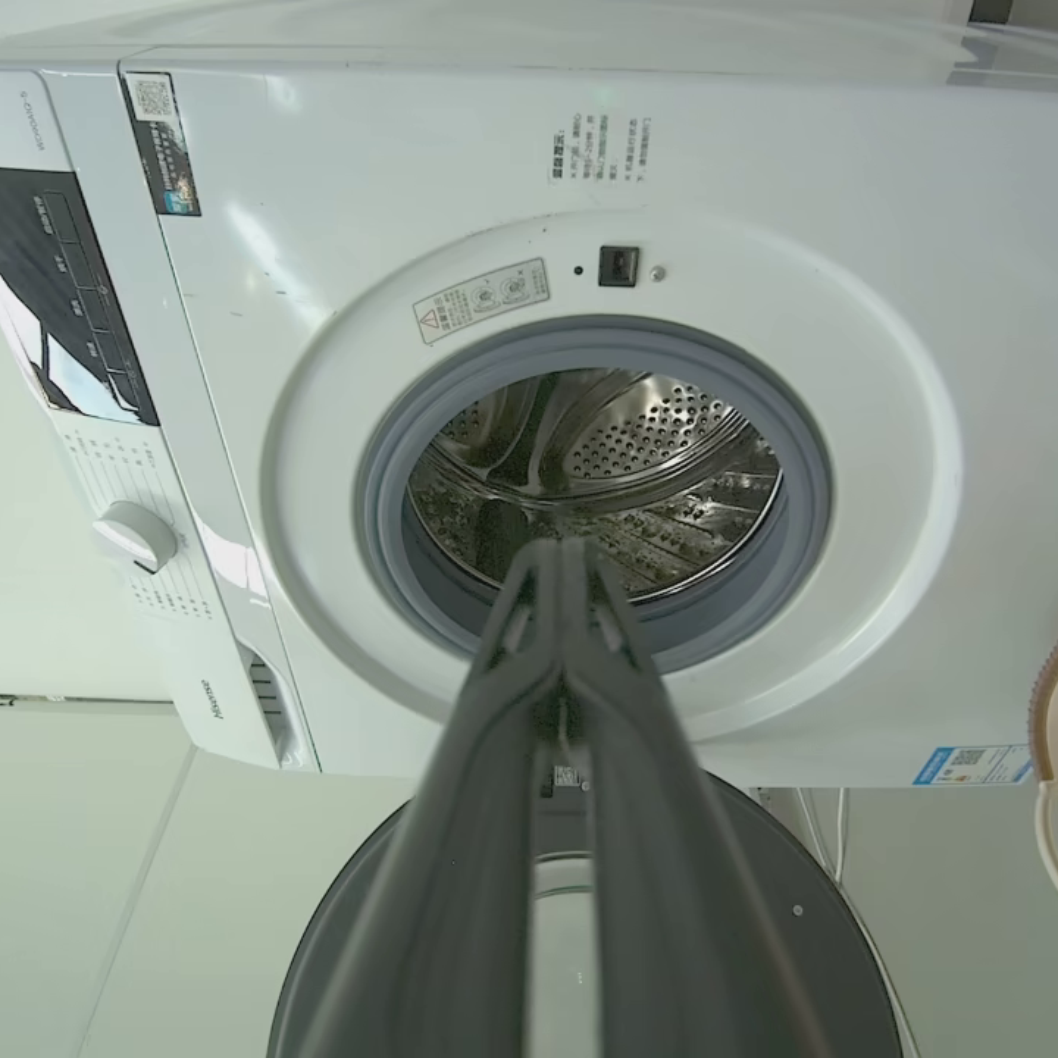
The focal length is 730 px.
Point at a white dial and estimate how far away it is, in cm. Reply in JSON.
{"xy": [135, 538], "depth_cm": 52.5}
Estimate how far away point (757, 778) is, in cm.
71.1
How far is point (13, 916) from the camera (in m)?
1.23
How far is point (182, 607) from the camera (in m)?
0.59
